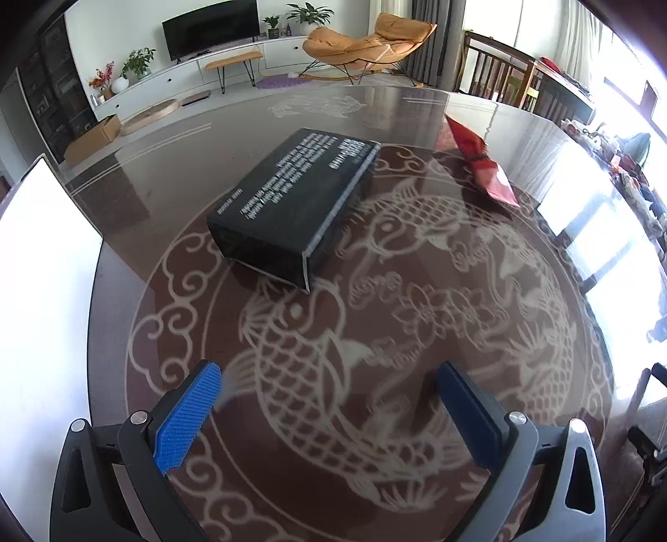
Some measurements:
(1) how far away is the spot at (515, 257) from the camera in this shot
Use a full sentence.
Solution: The spot at (515, 257) sits 5.9 inches from the camera.
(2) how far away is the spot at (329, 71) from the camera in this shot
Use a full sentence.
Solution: The spot at (329, 71) sits 56.3 inches from the camera.
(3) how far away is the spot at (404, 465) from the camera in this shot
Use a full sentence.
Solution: The spot at (404, 465) sits 3.8 inches from the camera.
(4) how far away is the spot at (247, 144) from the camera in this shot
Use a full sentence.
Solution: The spot at (247, 144) sits 8.4 inches from the camera.
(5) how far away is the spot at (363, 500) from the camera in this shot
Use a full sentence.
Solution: The spot at (363, 500) sits 3.4 inches from the camera.
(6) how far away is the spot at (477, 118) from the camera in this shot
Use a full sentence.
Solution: The spot at (477, 118) sits 10.6 inches from the camera.
